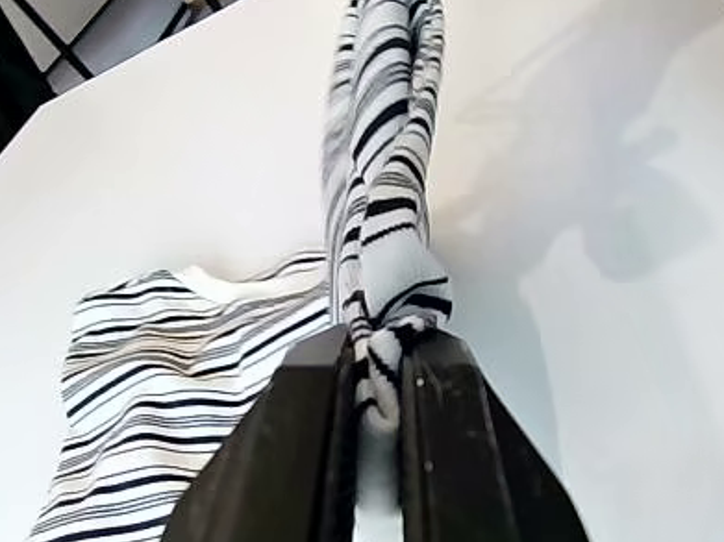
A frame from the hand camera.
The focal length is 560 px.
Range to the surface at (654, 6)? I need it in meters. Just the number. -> 0.354
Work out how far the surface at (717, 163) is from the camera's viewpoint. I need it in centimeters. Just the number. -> 24.5
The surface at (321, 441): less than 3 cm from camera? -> no
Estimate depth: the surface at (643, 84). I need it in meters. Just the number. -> 0.306
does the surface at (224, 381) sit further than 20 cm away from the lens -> yes
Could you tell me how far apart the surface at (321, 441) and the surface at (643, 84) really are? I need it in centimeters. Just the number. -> 31.3
